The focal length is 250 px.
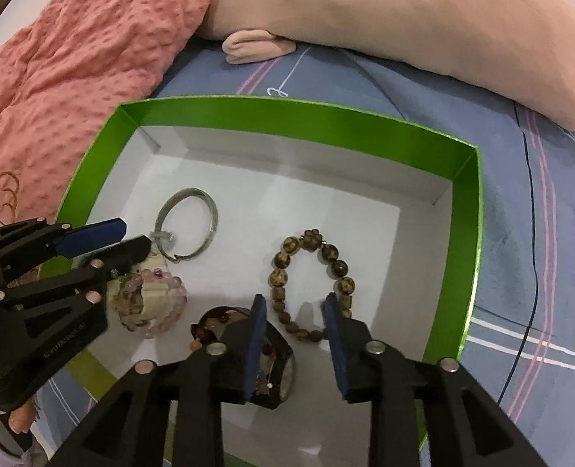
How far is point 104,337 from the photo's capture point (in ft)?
0.579

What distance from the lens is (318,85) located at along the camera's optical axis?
0.227 metres

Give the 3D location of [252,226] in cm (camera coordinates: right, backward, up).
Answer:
(-2.6, -18.4, 0.6)

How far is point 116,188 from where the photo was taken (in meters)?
0.199

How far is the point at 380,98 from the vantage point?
0.686 ft

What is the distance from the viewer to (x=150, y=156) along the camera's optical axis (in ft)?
0.748

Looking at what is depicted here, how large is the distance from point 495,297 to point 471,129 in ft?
0.525

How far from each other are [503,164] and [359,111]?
175 mm

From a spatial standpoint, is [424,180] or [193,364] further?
[424,180]

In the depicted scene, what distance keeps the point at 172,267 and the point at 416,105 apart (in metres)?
0.263

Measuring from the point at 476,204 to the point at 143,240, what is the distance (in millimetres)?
192

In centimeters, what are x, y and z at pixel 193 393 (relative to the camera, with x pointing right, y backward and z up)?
(-2.7, -5.5, -4.4)

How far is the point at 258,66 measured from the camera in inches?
10.09

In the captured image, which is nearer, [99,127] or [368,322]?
[368,322]

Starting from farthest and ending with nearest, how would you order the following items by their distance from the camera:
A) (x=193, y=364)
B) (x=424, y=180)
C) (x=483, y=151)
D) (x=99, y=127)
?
1. (x=99, y=127)
2. (x=483, y=151)
3. (x=424, y=180)
4. (x=193, y=364)

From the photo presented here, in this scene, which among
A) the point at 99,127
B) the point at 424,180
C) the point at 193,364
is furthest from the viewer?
the point at 99,127

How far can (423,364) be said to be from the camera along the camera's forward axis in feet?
0.224

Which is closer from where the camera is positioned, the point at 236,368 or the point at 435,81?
the point at 236,368

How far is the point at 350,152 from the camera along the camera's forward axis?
148mm

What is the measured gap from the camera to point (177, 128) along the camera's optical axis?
0.185 m

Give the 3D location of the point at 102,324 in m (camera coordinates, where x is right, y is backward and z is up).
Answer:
(-0.077, -0.076, -0.037)

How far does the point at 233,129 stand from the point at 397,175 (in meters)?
0.118

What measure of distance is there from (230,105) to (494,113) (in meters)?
0.278
